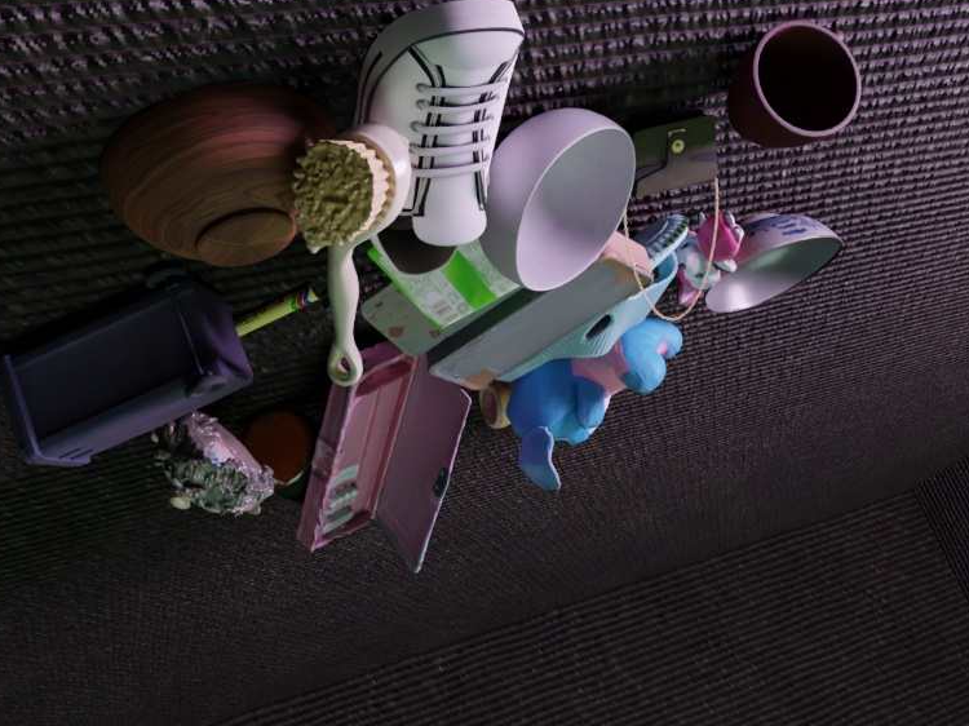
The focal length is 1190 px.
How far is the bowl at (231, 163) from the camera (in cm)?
73.5
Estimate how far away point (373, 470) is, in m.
1.066
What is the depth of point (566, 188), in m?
0.823
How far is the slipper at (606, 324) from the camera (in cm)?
111.5
